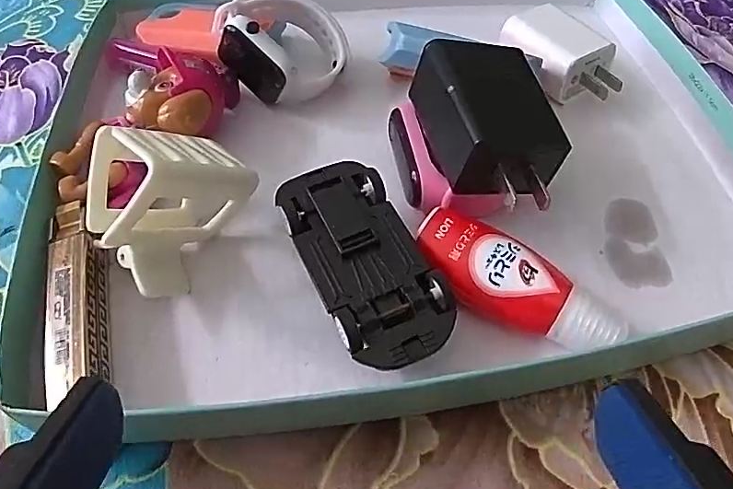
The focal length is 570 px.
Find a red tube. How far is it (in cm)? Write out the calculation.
Location: (503, 280)
Edges: (499, 322), (538, 254)
Apparent span = sqrt((538 - 499)**2 + (322 - 254)**2) = 78 px
True span ~ 2.5 cm
Depth = focal length * true span / apparent span = 570 * 2.5 / 78 = 18.3 cm
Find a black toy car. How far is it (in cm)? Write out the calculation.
Location: (390, 305)
Edges: (316, 290), (413, 240)
Apparent span = sqrt((413 - 316)**2 + (290 - 240)**2) = 109 px
True span ~ 3.4 cm
Depth = focal length * true span / apparent span = 570 * 3.4 / 109 = 17.8 cm
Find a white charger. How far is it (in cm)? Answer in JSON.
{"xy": [575, 55], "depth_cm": 23.2}
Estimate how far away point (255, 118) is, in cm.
24.3
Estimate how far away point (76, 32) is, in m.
0.298
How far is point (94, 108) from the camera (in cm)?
24.1
